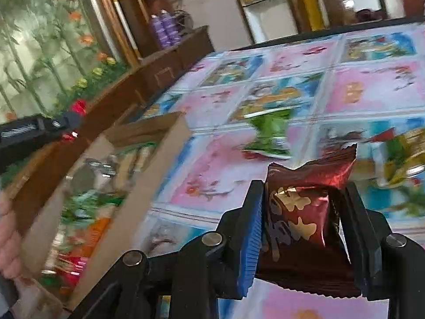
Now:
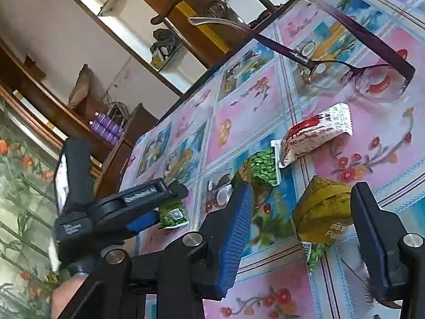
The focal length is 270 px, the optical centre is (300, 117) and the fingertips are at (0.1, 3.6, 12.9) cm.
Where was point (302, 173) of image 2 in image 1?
out of view
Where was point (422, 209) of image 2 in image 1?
out of view
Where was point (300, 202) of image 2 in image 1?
out of view
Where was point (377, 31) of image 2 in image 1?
out of view
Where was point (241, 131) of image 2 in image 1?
[378, 101]
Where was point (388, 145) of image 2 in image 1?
out of view
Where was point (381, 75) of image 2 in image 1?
out of view
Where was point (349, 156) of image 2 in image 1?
out of view
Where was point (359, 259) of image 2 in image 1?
out of view
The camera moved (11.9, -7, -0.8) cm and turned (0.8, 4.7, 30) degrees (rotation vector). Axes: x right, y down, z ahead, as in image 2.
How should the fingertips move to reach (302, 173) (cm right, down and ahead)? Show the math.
In image 1: out of view, so can't triangulate
Depth ≈ 21.3 cm
Right of the camera = (x − centre x) × depth / focal length = (302 − 300) × 21.3 / 270 = 0.2 cm
Down from the camera = (y − centre y) × depth / focal length = (173 − 117) × 21.3 / 270 = 4.4 cm
From the fingertips = (right, down, depth) − fingertips = (0.2, 4.4, 21.3) − (0.1, 3.6, 12.9) = (0.1, 0.8, 8.4) cm
Between the fingers? no
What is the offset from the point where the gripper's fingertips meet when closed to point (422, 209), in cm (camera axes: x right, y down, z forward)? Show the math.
In image 1: out of view, so can't triangulate
Depth ≈ 13.2 cm
Right of the camera ≈ 6.7 cm
Down from the camera ≈ 5.0 cm
From the fingertips = (right, down, depth) − fingertips = (6.7, 5.0, 13.2) − (0.1, 3.6, 12.9) = (6.6, 1.4, 0.3) cm
Between the fingers? no
